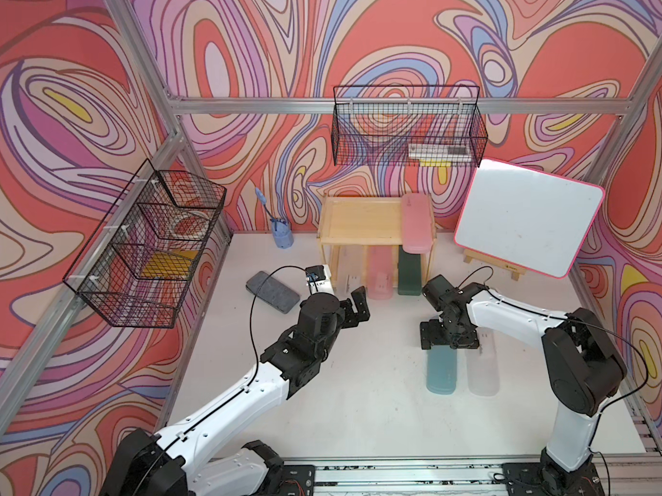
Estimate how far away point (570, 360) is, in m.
0.50
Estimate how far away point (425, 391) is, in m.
0.88
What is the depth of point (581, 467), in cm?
63.9
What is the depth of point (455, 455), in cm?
79.4
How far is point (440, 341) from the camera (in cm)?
83.6
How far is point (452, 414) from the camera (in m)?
0.85
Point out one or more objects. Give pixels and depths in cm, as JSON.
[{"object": "blue giraffe pen holder", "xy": [283, 236], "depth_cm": 114.7}]
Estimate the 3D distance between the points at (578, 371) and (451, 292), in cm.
31.4
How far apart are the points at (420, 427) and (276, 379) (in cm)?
43.3
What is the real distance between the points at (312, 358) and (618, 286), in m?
0.88
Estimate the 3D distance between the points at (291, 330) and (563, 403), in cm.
44.9
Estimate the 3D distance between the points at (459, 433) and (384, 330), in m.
0.32
